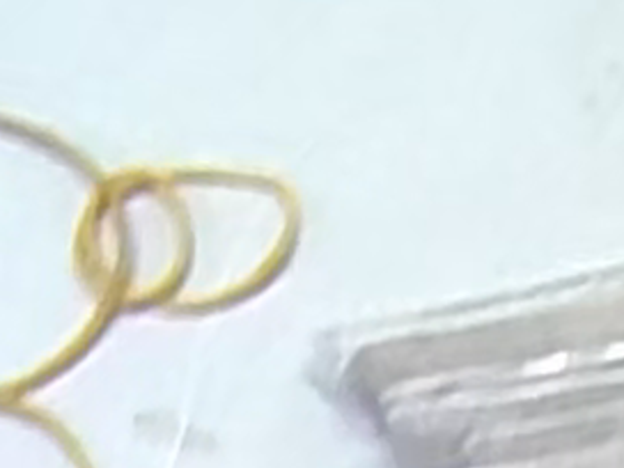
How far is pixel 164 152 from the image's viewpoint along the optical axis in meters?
0.274

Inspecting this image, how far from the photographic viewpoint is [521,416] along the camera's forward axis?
248mm

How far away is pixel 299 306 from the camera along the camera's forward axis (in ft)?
0.884

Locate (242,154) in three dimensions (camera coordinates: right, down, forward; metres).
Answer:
(-0.011, -0.012, 0.275)

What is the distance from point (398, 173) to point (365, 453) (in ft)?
0.142

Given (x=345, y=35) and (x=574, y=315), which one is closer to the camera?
(x=574, y=315)

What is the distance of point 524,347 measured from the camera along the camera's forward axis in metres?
0.251

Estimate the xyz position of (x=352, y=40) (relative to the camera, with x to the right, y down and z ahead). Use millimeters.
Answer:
(6, -30, 280)

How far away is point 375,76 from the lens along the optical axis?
27.8cm

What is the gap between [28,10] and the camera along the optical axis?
0.283 metres

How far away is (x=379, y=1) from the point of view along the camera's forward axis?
0.282m

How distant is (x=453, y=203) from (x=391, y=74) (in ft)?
0.074

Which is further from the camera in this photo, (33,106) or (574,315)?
(33,106)

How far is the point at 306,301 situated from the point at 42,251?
0.040 m

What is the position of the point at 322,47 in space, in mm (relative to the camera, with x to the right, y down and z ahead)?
(2, -29, 280)

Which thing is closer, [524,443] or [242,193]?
[524,443]

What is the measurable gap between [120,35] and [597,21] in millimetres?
74

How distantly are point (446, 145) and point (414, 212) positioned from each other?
0.46 inches

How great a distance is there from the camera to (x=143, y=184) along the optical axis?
273 millimetres

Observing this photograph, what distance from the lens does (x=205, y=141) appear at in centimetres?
27.5
